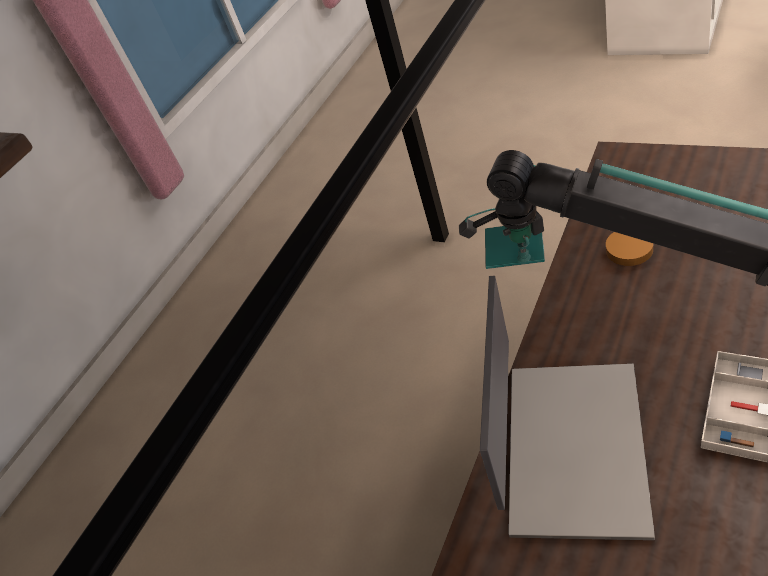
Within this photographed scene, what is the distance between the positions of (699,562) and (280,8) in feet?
11.318

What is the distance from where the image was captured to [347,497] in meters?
2.521

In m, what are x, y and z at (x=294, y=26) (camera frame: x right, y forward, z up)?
(-0.516, 4.157, 1.507)

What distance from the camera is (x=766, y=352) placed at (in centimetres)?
161.7

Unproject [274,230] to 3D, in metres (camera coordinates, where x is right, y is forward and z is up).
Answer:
(-0.561, 3.697, 0.295)

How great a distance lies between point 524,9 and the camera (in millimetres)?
4648

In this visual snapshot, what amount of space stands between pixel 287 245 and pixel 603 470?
0.808m

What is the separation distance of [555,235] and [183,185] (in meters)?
1.798

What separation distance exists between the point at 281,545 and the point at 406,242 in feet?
4.902

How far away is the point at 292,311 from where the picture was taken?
10.648ft

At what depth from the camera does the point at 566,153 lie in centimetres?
352.6

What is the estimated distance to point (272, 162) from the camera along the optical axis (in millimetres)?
4099

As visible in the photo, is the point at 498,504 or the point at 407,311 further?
the point at 407,311

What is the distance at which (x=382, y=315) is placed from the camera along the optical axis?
10.124ft

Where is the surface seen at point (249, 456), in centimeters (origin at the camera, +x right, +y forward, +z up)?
(-51.3, 275.1, -64.3)

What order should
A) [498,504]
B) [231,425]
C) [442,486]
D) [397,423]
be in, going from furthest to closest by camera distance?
[231,425] → [397,423] → [442,486] → [498,504]

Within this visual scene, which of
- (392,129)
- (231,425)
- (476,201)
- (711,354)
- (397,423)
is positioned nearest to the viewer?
(392,129)

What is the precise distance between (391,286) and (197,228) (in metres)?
1.130

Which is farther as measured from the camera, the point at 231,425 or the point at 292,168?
the point at 292,168

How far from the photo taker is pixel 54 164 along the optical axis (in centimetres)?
289.0

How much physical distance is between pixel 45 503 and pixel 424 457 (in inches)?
60.16

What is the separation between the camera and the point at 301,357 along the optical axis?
3.037 m

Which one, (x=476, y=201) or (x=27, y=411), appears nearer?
(x=27, y=411)
